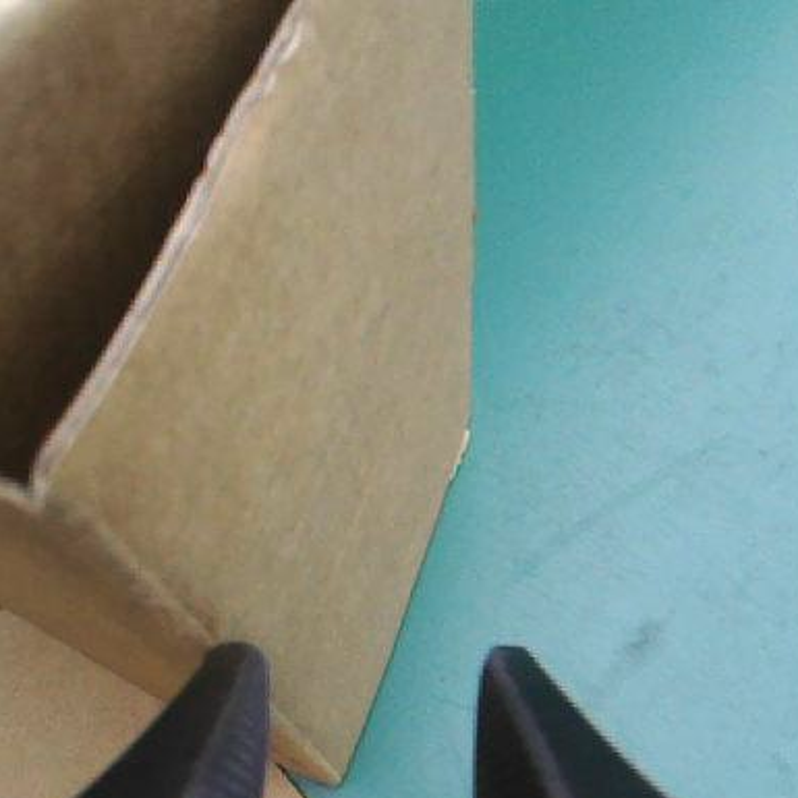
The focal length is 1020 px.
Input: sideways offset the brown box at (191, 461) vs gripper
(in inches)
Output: Left 0.7 inches.
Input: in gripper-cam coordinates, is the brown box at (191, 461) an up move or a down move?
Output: Up.
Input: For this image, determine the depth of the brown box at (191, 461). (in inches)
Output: Around 4.0 inches.
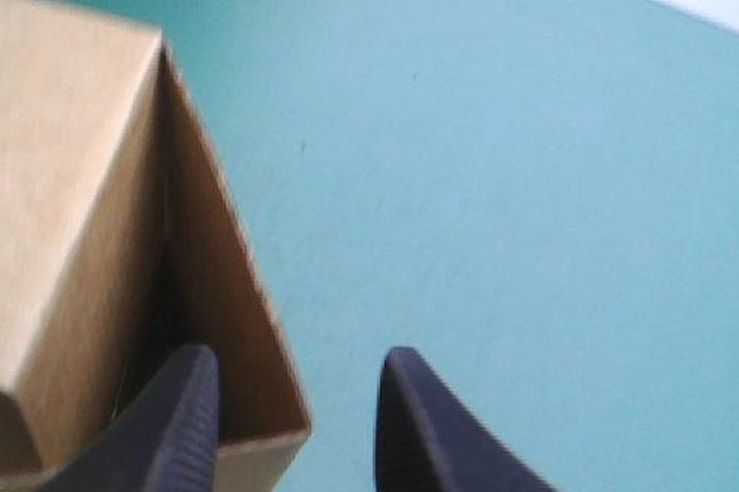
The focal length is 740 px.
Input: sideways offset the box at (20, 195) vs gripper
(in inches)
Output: Left 2.3 inches.
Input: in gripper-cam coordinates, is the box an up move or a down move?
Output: Up.
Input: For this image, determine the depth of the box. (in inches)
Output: Around 6.1 inches.
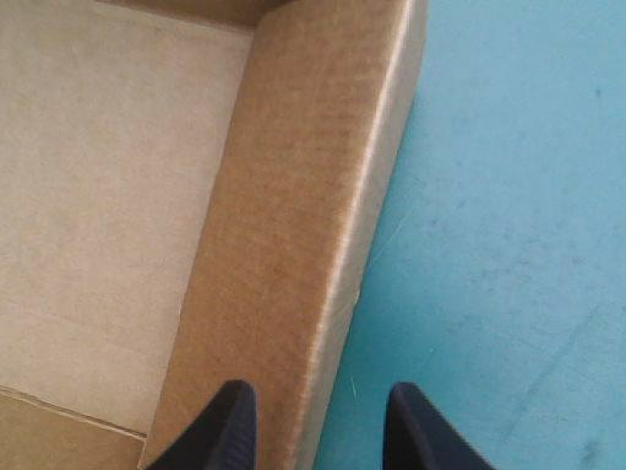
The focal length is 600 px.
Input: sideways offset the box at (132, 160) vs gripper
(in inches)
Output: Left 3.2 inches.
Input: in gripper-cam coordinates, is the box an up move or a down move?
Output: Up.
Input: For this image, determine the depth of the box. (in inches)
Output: Around 10.7 inches.
